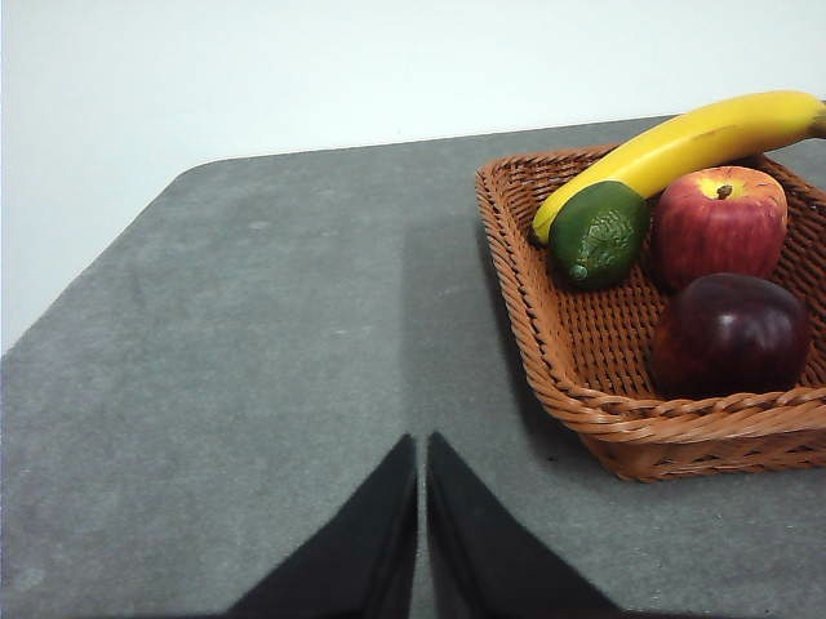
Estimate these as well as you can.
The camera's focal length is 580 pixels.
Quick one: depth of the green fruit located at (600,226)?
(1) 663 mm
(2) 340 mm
(2) 340 mm
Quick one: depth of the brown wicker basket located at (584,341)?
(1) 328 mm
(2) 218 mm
(1) 328 mm
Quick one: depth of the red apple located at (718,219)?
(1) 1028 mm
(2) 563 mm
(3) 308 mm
(3) 308 mm
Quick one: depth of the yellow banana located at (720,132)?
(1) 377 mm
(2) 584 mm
(1) 377 mm
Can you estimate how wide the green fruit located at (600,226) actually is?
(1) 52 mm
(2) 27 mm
(1) 52 mm
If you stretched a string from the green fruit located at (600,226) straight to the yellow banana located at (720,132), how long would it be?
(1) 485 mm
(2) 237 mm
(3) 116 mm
(3) 116 mm
